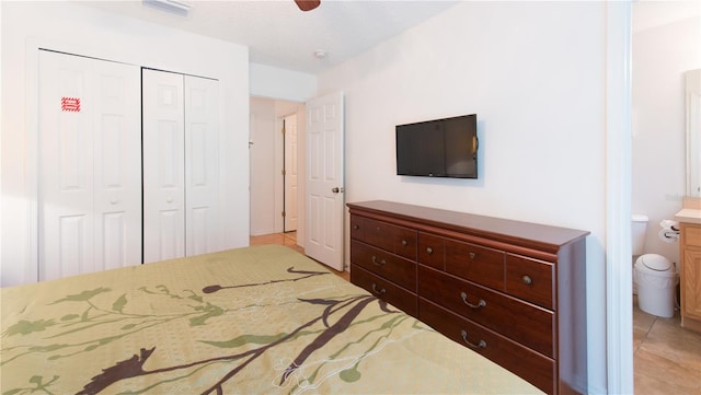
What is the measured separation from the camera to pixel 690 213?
2396 mm

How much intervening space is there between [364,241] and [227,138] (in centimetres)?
181

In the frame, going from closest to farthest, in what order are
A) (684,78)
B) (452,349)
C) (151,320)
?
1. (452,349)
2. (151,320)
3. (684,78)

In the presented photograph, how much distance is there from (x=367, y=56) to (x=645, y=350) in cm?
336

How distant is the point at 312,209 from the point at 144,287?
2.85 meters

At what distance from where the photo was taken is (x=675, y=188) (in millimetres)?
2691

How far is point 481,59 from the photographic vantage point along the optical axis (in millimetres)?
2363

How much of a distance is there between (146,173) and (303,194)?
2288 mm

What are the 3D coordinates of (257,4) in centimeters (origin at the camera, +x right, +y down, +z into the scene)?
(-72, -151, 250)

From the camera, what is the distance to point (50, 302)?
4.22 feet

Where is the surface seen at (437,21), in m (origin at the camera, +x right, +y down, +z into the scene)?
(0.73, -1.47, 2.67)

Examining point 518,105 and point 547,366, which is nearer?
point 547,366

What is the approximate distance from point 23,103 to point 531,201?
3706mm

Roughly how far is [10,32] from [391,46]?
119 inches

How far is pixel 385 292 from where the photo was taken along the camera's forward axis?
2508 mm

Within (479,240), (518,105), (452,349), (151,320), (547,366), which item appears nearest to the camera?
(452,349)

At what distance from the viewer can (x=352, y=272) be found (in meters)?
2.88

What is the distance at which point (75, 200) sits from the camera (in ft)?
8.56

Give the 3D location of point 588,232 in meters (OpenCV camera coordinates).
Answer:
(1.30, 0.19, 1.75)

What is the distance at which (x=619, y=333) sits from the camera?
170cm

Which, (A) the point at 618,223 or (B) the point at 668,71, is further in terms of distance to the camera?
(B) the point at 668,71

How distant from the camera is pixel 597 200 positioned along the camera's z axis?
1.78 metres

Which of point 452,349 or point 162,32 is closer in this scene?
point 452,349
